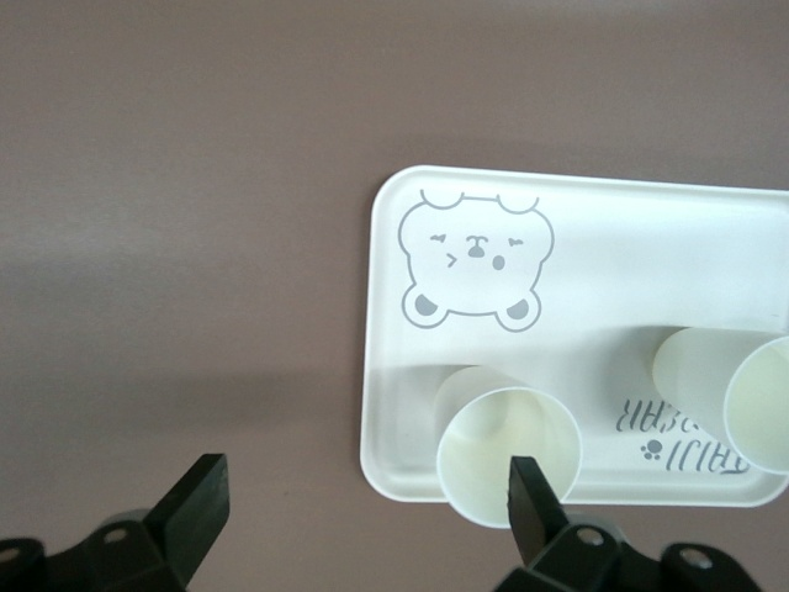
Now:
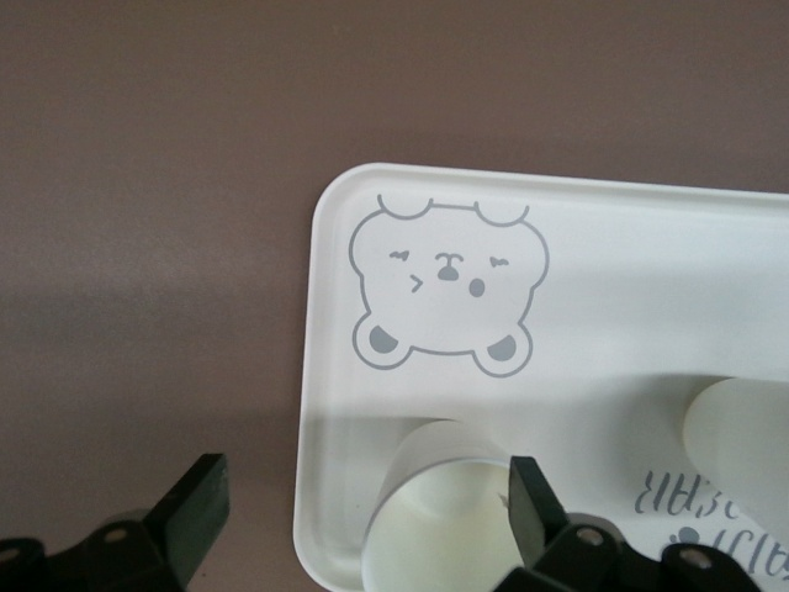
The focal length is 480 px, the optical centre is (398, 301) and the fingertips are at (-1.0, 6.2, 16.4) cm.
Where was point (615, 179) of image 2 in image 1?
[605, 176]
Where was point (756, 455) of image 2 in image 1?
[704, 382]
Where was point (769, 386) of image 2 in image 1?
[715, 333]
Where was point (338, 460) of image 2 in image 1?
[392, 400]
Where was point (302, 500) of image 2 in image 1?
[367, 432]
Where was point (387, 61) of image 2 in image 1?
[426, 78]
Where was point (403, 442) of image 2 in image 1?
[443, 384]
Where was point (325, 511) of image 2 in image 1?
[382, 440]
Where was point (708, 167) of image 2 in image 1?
[675, 165]
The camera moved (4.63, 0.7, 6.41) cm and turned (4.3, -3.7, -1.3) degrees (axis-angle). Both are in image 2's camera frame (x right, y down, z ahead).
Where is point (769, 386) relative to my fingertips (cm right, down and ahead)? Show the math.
Match in image 1: (715, 333)
Lens distortion: small
With the camera's turn undone = (715, 333) rotated by (-4.3, 3.7, 1.3) degrees = (763, 380)
Shift in x = 763 - 769 = -6 px, too small to triangulate
Depth by eye: about 21.5 cm
Right of the camera: about 16.9 cm
Down from the camera: about 3.9 cm
From the fingertips = (right, down, depth) - fingertips = (16.9, 3.9, 21.5) - (-1.0, 6.2, 16.4) = (17.9, -2.3, 5.1) cm
Between the fingers? no
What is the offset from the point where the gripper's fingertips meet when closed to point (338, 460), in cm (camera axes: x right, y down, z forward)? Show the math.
Match in image 1: (392, 400)
Lens distortion: small
With the camera's turn undone = (392, 400) rotated by (-4.3, 3.7, 1.3) degrees = (421, 439)
Shift in x = 421 - 338 = 83 px
Pixels from centre = 421 - 398 = 23 px
Depth = (focal length * move right - pixels from centre * move ahead) / shift = (480 * 4.63 - 23 * 6.41) / 83 = (2222.4 - 147.43) / 83 = 2074.97 / 83 = 25.0 cm
Right of the camera = (x - centre x) * depth / focal length = (338 - 398) * 25.0 / 480 = -3.1 cm
Down from the camera = (y - centre y) * depth / focal length = (460 - 301) * 25.0 / 480 = 8.3 cm
From the fingertips = (right, down, depth) - fingertips = (-3.1, 8.3, 25.0) - (-1.0, 6.2, 16.4) = (-2.1, 2.1, 8.6) cm
Between the fingers? no
